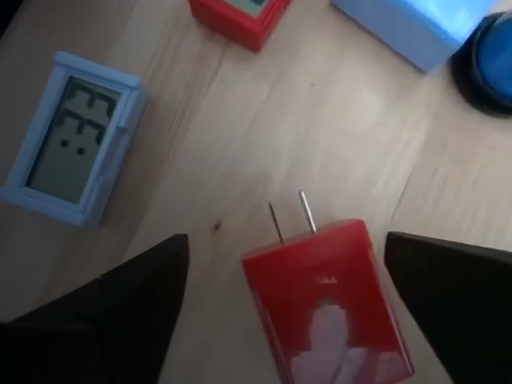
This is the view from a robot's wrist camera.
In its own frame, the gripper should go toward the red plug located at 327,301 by one centimetre to the right and two centimetres down.
